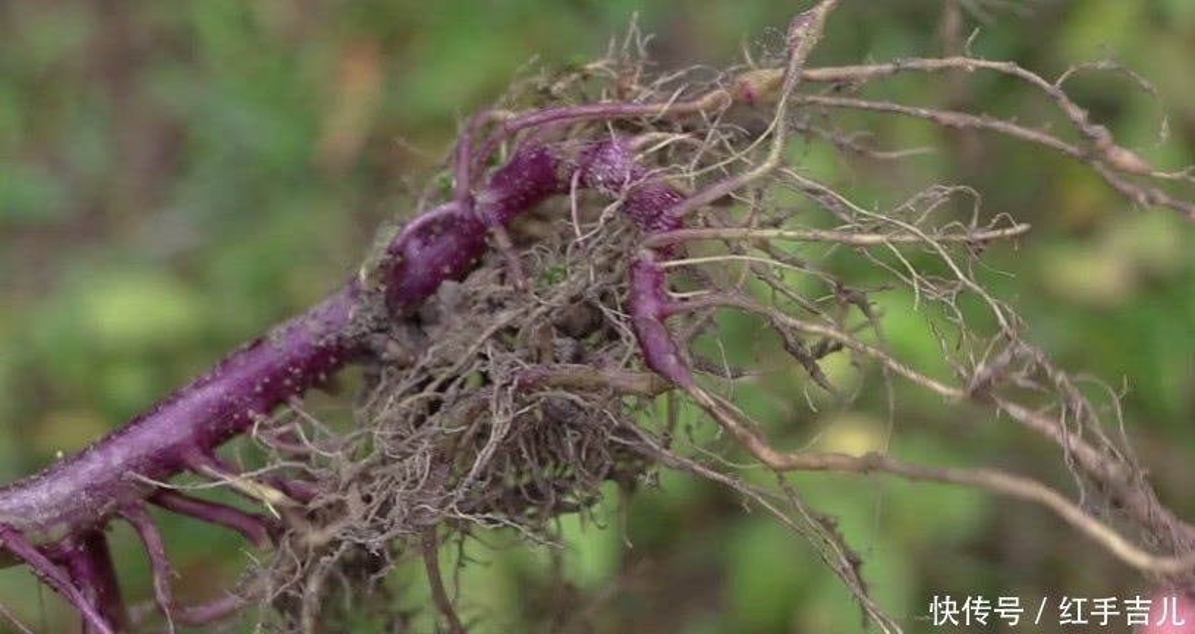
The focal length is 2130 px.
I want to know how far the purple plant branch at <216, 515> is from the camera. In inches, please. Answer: Looks like 13.5 inches.
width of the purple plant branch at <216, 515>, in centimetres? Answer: I'd say 0.3 centimetres.
